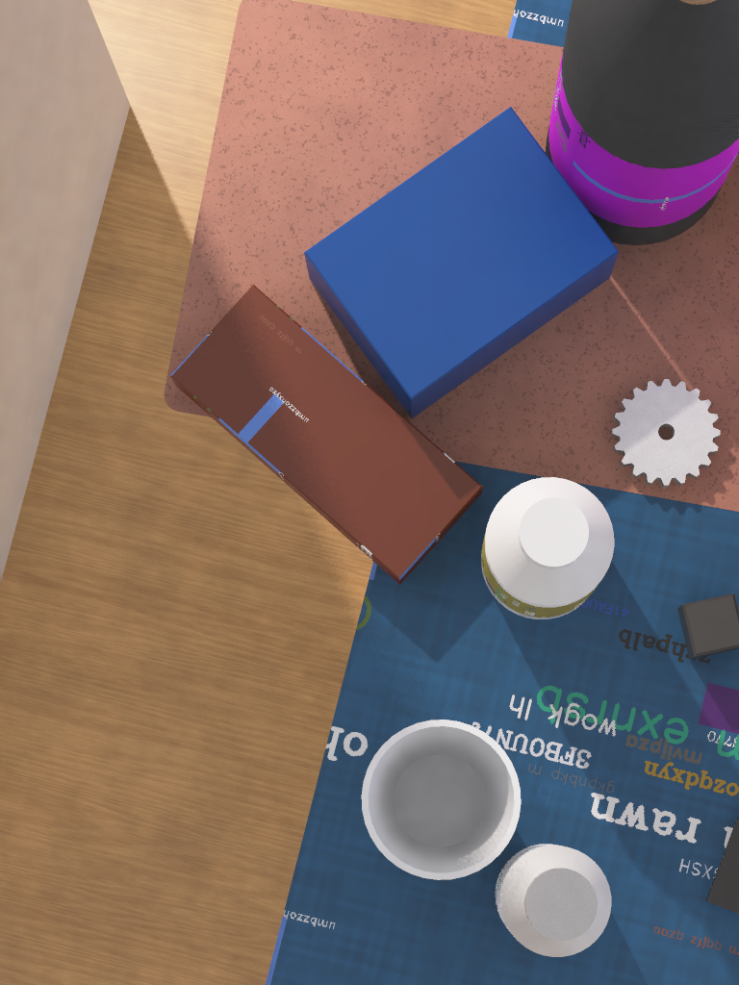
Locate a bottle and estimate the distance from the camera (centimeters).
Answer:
(553, 899), 113.0 centimeters

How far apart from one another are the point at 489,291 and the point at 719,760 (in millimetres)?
247

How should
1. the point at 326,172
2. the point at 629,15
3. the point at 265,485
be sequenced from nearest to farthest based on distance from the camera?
the point at 629,15, the point at 326,172, the point at 265,485

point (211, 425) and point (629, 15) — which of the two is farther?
point (211, 425)

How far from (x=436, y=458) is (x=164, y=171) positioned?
0.85 meters

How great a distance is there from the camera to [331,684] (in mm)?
2017

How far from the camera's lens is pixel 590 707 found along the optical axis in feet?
4.20

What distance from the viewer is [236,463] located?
203.8 centimetres

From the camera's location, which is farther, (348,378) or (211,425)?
(211,425)

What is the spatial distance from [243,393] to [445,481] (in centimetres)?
10.3

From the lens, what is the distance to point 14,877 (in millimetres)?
2004

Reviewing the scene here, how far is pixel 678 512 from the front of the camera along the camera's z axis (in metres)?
1.29

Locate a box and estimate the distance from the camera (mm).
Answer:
(461, 262), 1244 mm

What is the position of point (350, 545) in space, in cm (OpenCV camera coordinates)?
(-1.4, 4.0, 202.9)

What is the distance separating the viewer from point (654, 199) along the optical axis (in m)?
1.21

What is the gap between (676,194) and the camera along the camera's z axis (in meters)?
1.21

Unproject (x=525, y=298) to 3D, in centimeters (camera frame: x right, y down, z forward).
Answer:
(7.2, -8.9, 124.1)

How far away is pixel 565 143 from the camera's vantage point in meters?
1.21

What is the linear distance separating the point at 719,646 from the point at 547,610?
0.292ft
